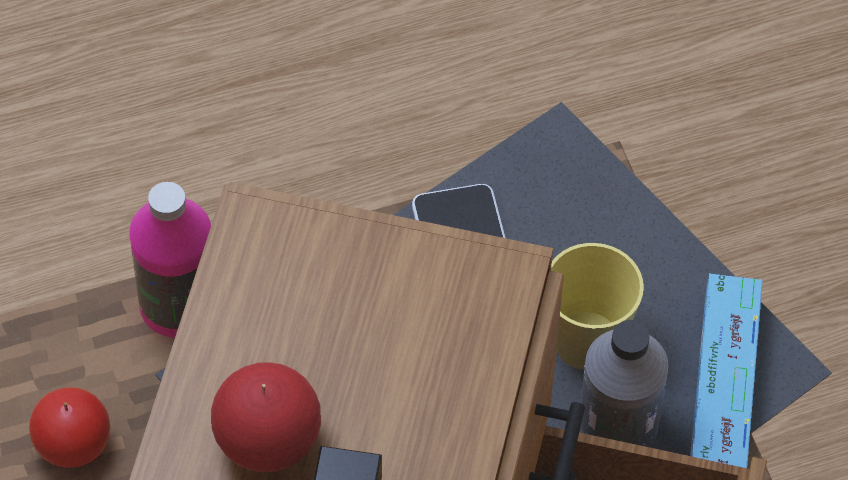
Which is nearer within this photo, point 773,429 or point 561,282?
point 561,282

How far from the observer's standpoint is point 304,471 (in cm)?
209.4

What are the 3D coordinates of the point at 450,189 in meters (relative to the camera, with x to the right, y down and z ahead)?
(0.023, -0.045, 2.610)

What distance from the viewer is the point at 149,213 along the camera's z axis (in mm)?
2429

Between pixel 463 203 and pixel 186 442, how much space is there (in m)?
0.566

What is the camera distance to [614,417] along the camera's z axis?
2.418 meters

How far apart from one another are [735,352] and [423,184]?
3.566ft

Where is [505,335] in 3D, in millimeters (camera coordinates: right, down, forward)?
(59, 70, 2154)

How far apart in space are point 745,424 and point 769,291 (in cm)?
101.9

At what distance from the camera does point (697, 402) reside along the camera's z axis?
97.30 inches

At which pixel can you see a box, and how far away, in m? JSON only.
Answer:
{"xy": [727, 370], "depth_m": 2.487}

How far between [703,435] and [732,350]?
0.283ft

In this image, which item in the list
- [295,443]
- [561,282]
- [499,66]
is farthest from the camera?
[499,66]

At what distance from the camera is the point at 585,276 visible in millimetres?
2513

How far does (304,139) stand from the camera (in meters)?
3.571

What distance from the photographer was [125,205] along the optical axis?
11.541 ft

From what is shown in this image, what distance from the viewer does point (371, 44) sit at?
3.646 m

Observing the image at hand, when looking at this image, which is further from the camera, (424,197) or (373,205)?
(373,205)
